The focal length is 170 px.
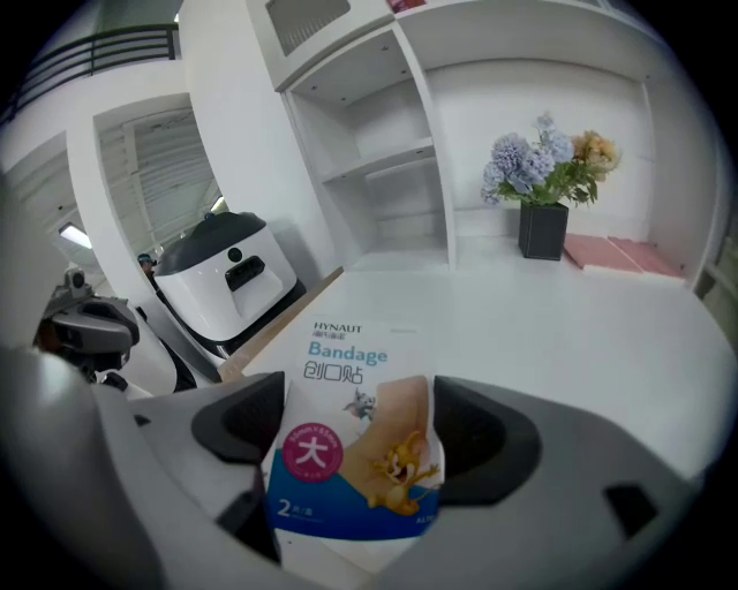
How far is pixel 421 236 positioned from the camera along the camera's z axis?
1.732 ft

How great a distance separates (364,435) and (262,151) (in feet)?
3.543

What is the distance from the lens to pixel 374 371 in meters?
0.092

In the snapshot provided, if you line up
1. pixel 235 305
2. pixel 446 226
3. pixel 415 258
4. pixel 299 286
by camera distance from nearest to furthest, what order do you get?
pixel 446 226
pixel 415 258
pixel 235 305
pixel 299 286

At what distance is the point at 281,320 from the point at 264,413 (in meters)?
0.522

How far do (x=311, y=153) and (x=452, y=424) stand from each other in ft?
1.634

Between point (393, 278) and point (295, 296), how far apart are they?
1.866 ft

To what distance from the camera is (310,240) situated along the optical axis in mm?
840

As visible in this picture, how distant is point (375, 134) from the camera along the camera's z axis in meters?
0.426

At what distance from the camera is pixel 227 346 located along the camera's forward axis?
544mm

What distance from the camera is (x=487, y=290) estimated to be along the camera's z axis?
0.261 meters

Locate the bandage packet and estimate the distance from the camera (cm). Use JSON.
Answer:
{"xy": [348, 453], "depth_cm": 6.3}

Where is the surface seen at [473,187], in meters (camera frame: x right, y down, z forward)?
(0.316, -0.306, 0.399)

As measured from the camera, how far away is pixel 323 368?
9.3cm

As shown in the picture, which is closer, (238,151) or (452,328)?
(452,328)

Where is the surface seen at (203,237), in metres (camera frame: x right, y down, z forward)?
(-0.548, -0.196, 0.460)

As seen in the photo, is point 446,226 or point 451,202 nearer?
point 451,202

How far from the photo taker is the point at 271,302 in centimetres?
68.1
